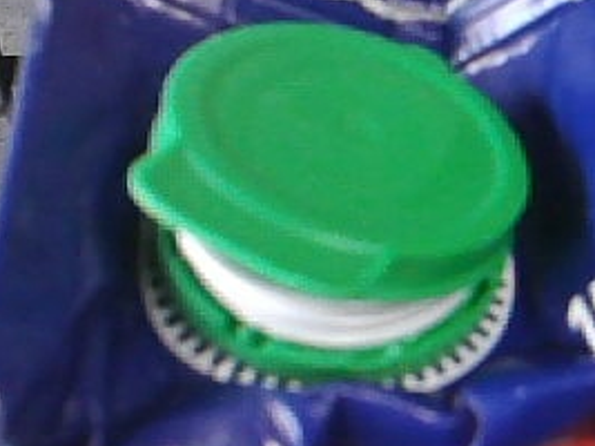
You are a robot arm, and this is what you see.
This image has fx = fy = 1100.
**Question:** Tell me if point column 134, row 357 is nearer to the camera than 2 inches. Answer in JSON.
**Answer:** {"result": false}

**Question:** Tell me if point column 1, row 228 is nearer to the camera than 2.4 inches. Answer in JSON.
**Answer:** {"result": false}

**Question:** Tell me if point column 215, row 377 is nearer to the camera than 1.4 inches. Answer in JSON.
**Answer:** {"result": false}

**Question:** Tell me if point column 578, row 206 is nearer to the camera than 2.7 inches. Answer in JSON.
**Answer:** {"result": false}

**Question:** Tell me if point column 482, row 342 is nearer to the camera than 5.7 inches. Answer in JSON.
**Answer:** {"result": true}

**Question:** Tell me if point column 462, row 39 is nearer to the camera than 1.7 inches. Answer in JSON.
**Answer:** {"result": false}

